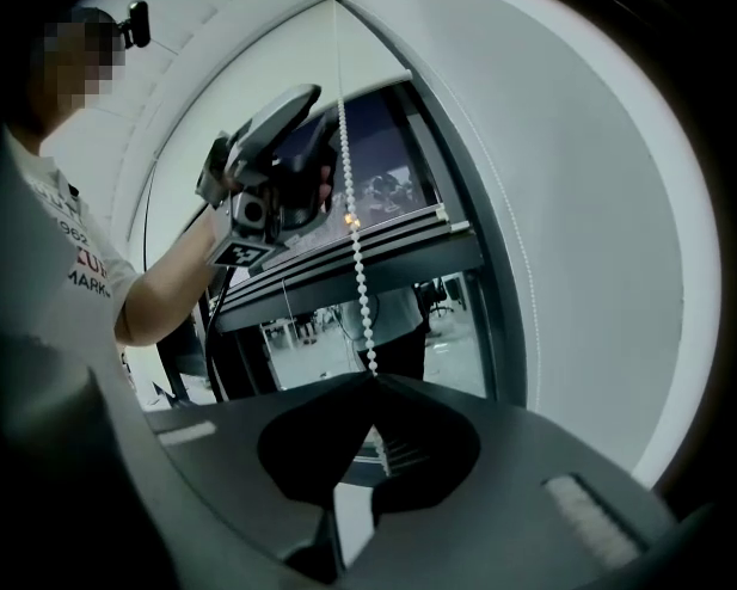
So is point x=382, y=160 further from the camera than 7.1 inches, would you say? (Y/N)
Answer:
Y
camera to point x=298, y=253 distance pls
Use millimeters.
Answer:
417 millimeters
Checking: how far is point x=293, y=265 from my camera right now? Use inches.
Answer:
16.3 inches
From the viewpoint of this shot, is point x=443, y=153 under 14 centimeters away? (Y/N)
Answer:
N
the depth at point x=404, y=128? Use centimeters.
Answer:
30.5 centimeters
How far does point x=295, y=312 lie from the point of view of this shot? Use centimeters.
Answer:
42.5 centimeters
